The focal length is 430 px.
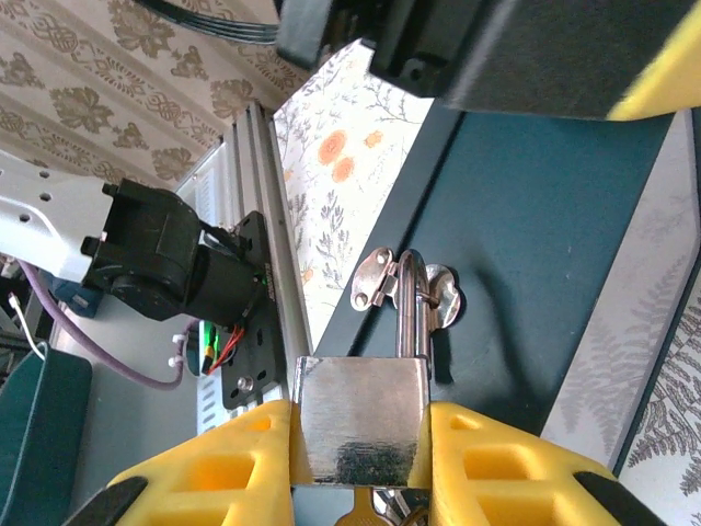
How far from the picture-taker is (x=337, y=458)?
7.9 centimetres

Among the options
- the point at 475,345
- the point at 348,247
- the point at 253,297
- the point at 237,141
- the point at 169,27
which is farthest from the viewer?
the point at 237,141

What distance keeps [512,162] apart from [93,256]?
0.888ft

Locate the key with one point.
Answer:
[356, 510]

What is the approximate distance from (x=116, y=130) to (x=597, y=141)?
2.068 ft

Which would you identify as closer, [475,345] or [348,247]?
[475,345]

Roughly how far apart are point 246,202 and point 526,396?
1.426 ft

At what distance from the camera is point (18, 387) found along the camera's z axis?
588mm

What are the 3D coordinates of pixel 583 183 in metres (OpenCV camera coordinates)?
(0.064, -0.022, 0.119)

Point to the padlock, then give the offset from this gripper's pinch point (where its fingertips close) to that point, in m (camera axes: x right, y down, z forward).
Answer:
(363, 433), offset (0.001, -0.003, -0.011)

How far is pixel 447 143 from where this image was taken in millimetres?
150

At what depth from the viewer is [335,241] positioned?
368mm

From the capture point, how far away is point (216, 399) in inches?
15.38

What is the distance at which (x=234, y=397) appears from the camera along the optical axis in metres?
0.362

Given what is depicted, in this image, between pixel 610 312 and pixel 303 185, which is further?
pixel 303 185

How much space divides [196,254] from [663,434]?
1.044 feet

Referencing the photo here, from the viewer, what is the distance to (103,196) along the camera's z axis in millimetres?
298

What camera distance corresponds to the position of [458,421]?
8.1 cm

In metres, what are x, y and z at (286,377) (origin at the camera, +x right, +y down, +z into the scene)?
(-0.054, 0.092, 0.342)
